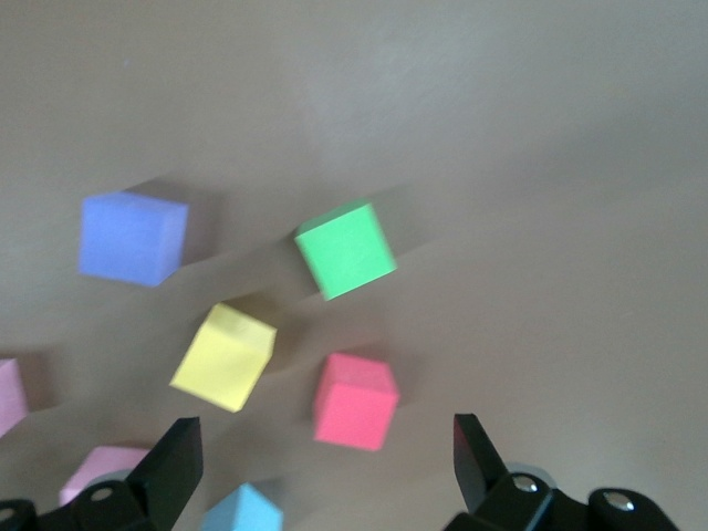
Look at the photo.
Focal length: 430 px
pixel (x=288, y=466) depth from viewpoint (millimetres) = 463
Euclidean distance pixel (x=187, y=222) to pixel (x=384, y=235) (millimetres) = 181
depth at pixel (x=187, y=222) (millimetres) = 388
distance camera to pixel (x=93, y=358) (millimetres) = 411
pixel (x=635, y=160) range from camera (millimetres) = 413
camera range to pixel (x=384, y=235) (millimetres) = 408
